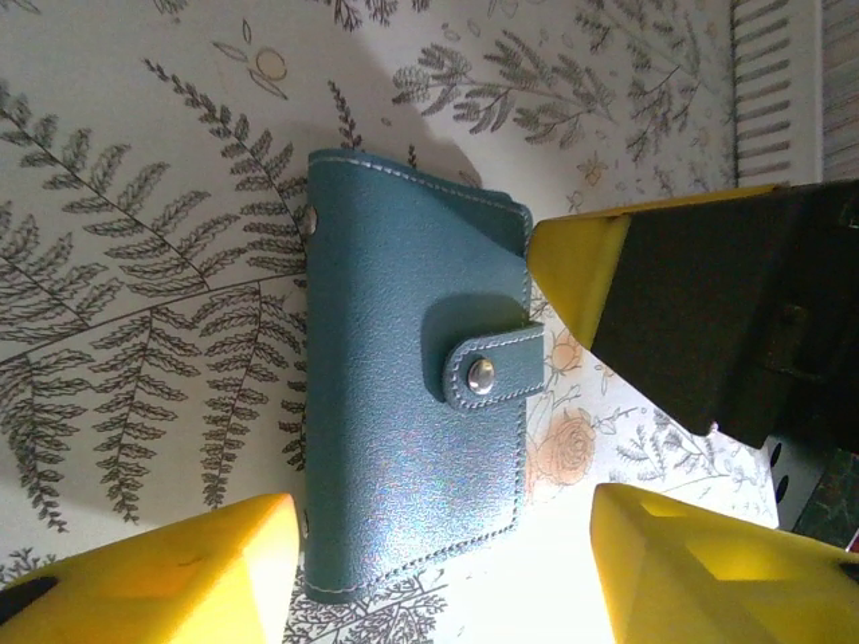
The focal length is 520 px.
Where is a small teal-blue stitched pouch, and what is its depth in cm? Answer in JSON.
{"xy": [419, 285], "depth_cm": 13.1}
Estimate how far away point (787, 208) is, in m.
0.104
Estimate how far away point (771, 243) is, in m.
0.106
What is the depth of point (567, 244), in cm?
13.9
